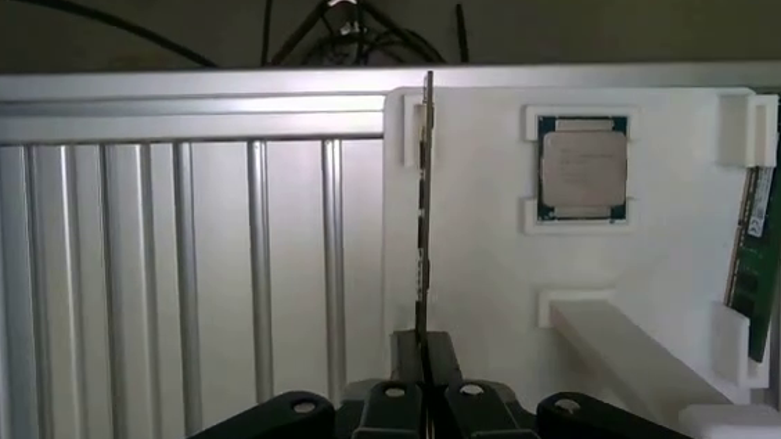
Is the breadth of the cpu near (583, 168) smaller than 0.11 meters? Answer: Yes
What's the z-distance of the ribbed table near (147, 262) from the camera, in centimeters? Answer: 28.7 centimeters
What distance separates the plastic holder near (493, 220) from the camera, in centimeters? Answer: 27.8 centimeters
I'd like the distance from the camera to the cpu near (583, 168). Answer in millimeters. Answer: 266 millimeters
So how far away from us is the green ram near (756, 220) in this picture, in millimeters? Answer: 270 millimeters
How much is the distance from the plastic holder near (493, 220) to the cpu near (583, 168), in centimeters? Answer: 5.1 centimeters
